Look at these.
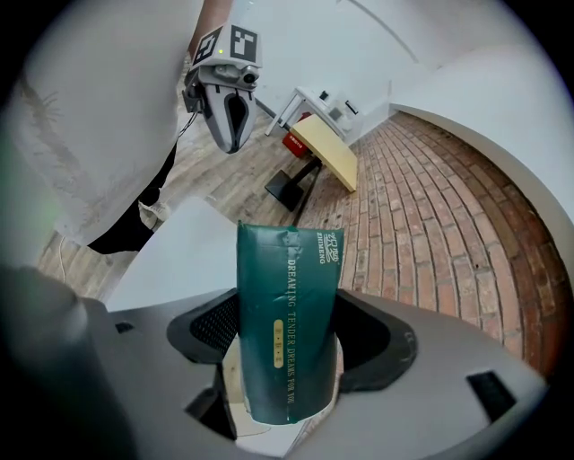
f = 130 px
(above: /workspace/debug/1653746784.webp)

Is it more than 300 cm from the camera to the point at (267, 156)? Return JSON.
{"answer": false}

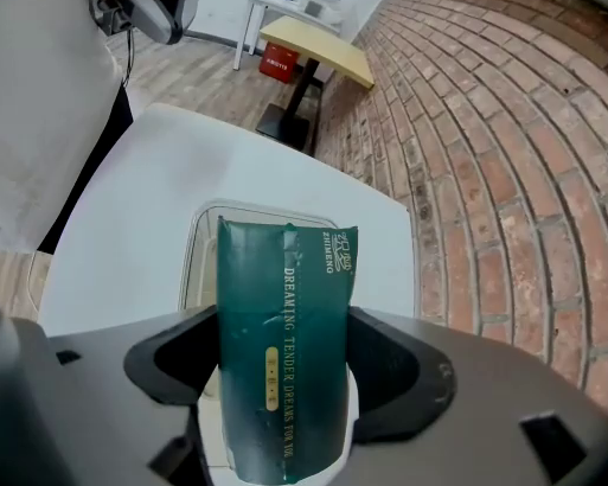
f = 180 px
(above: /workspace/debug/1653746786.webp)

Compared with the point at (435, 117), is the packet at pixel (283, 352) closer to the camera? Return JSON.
{"answer": true}

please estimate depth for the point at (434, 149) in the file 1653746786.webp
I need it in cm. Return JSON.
{"answer_cm": 37.4}

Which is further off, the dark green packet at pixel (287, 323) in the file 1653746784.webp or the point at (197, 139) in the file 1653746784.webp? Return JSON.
{"answer": "point at (197, 139) in the file 1653746784.webp"}

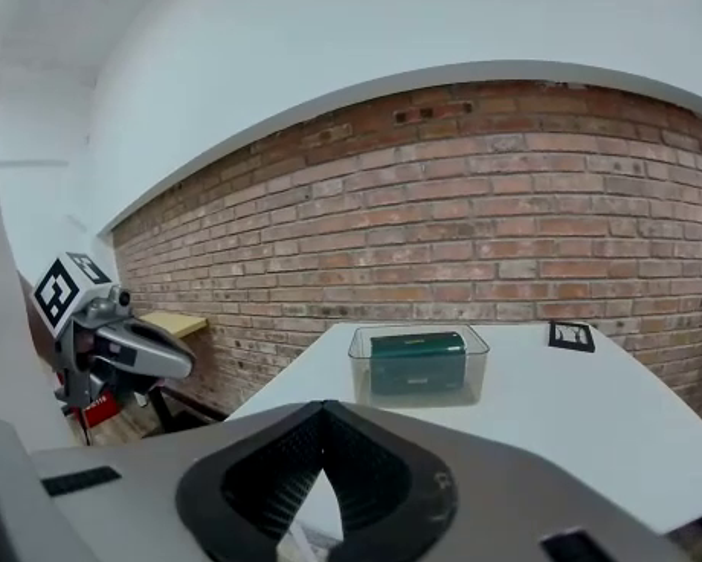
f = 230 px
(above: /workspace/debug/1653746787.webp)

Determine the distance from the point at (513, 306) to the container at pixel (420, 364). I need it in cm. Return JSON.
{"answer_cm": 46.6}

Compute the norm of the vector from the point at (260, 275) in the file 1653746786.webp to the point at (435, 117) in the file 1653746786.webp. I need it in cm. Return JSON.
{"answer_cm": 59.5}

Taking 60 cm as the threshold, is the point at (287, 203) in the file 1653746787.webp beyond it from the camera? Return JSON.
{"answer": true}

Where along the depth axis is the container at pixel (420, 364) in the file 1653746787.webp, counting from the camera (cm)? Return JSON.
{"answer_cm": 32.7}

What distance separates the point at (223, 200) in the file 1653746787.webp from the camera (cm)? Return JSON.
{"answer_cm": 88.5}

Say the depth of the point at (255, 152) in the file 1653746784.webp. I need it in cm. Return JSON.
{"answer_cm": 145.0}

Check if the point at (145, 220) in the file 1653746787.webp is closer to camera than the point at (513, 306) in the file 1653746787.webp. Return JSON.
{"answer": false}

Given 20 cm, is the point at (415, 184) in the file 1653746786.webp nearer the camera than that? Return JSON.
{"answer": false}

